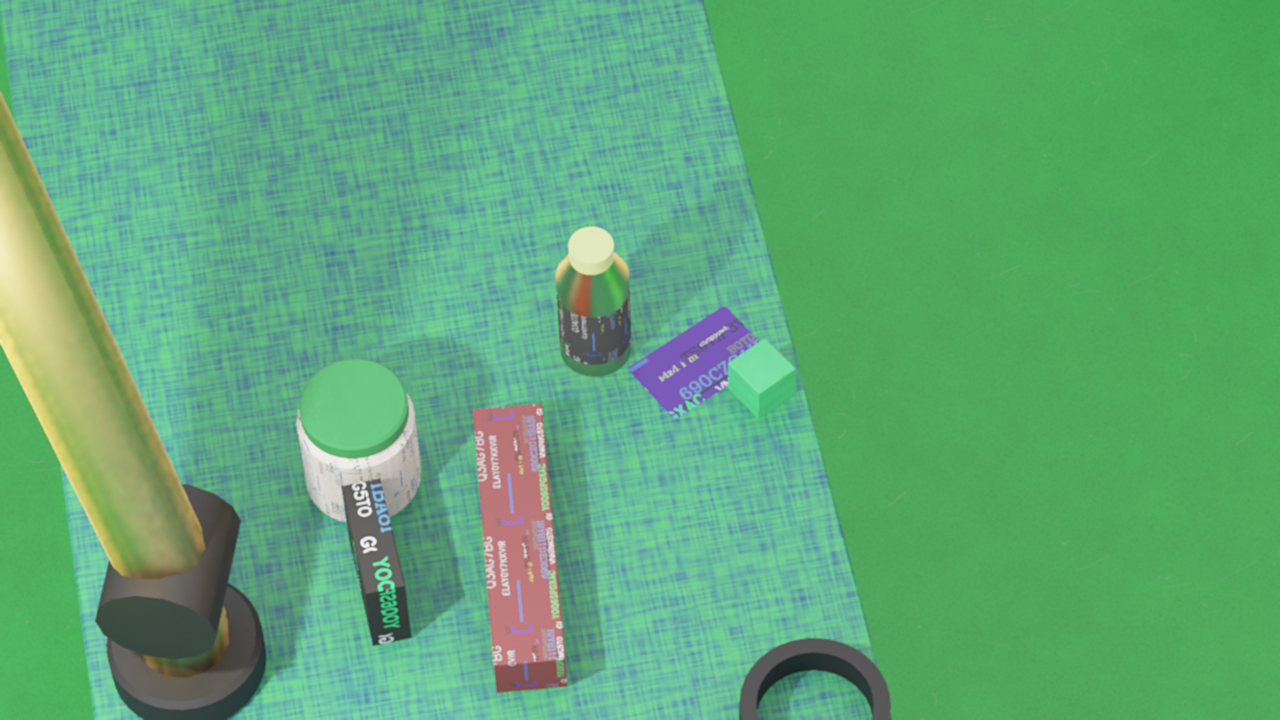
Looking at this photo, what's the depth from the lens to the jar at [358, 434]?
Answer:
8.5 ft.
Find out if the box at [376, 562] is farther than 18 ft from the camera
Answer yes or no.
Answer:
No.
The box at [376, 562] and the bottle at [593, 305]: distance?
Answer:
0.8 ft.
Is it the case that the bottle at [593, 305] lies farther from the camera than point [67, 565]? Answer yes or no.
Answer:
No.
